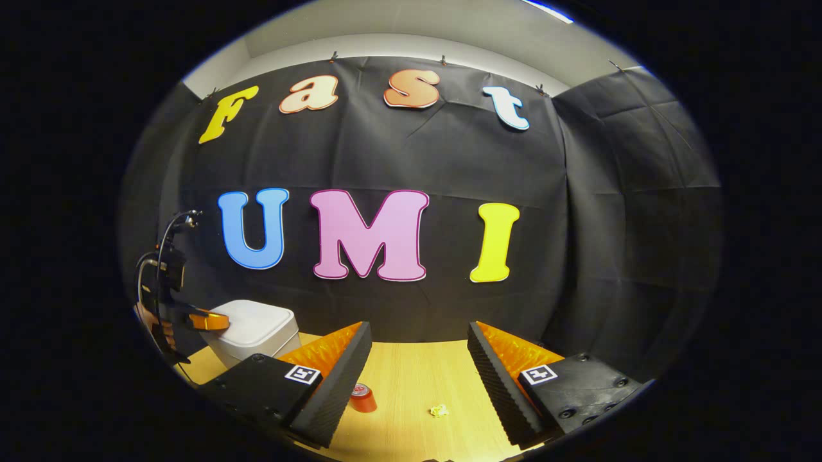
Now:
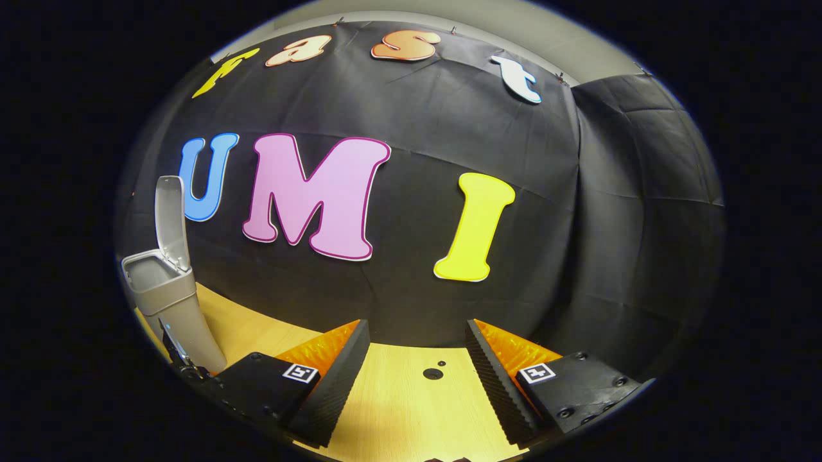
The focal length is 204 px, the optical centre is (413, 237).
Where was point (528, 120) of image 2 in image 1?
[521, 146]
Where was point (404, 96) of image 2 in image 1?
[425, 148]
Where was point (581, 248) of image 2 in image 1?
[577, 242]
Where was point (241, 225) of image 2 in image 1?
[311, 268]
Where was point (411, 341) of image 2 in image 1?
[460, 334]
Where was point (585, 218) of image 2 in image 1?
[577, 217]
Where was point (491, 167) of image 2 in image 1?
[499, 195]
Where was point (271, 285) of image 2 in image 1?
[343, 310]
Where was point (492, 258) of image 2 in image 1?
[510, 261]
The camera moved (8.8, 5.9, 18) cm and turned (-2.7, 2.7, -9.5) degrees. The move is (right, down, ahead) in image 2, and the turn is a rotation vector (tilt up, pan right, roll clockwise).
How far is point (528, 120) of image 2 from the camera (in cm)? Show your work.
Match in image 1: (521, 146)
Lens distortion: too large to triangulate
Depth ≈ 44.5 cm
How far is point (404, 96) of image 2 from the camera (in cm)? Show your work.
Match in image 1: (425, 148)
Lens distortion: too large to triangulate
Depth ≈ 38.9 cm
